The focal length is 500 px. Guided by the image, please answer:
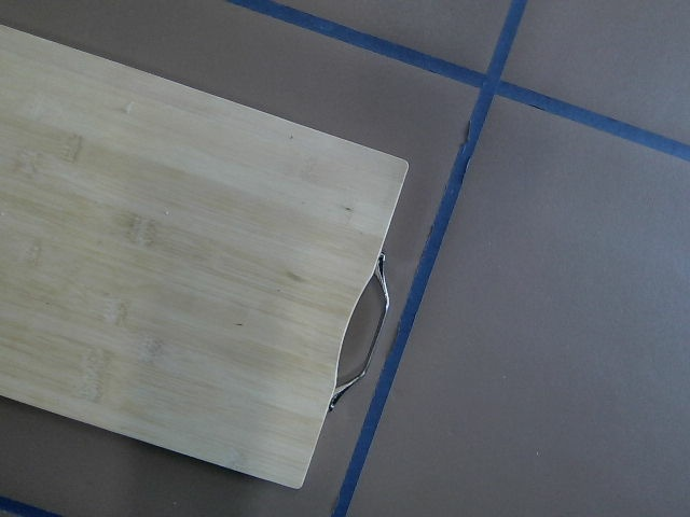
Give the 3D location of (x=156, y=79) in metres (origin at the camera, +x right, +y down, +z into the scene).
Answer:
(-0.126, -0.118, 0.331)

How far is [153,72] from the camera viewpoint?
1.112 ft

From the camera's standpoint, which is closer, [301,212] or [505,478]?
[301,212]

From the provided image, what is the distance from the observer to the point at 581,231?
1.150 ft

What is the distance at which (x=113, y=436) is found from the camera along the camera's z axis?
0.35 m

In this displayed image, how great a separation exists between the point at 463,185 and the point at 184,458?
10.73 inches

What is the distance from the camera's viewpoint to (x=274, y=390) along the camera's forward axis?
33.9cm

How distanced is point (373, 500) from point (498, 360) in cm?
13.5

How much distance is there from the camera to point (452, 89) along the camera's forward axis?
1.128 ft

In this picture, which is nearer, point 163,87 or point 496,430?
point 163,87

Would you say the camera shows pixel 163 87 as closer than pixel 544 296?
Yes

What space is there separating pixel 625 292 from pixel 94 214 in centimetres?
37.0

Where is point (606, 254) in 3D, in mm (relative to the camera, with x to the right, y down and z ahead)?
(184, -2, 352)

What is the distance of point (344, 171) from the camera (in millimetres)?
333

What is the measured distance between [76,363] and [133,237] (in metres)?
0.09

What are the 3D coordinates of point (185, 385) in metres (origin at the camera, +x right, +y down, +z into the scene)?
(-0.108, 0.087, 0.337)

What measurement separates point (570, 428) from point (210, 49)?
1.205 ft

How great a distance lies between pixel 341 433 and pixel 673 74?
0.34 metres

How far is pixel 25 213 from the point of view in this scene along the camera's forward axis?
0.33 meters

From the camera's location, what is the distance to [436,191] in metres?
0.35

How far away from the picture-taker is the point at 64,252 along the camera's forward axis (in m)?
0.33
